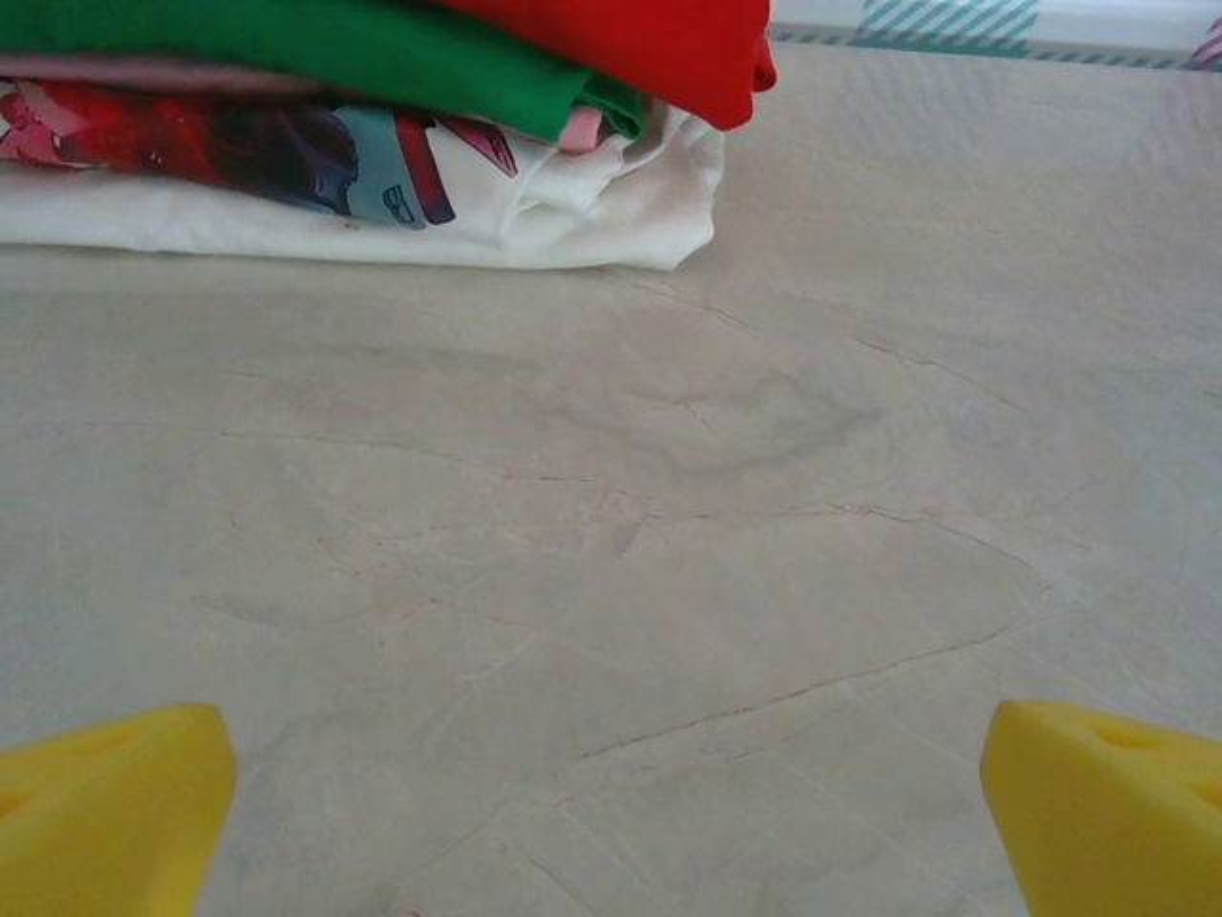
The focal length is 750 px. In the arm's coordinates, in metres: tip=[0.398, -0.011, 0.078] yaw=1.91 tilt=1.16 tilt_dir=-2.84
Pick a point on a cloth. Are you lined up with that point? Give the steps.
Cloth: at (422, 56)
Where the gripper would land if lowered vertically: (585, 860)
Offset right in the picture ≈ -0.047 m
Offset up in the picture ≈ 0.179 m
Picture right, in the arm's axes = (cos(yaw), sin(yaw)) = (cos(1.91), sin(1.91)) = (-0.333, 0.943)
Picture up, in the arm's axes = (-sin(yaw), cos(yaw)) = (-0.943, -0.333)
Move = offset right × picture right + offset up × picture up = -0.047 × (-0.333, 0.943) + 0.179 × (-0.943, -0.333) = (-0.153, -0.104) m
Target = tip + move = (0.398, -0.011) + (-0.153, -0.104) = (0.245, -0.115) m
Length of the move = √((-0.153)² + (-0.104)²) = 0.185 m
Lined up (within 0.02 m)? 0.185 ≥ 0.02, so no
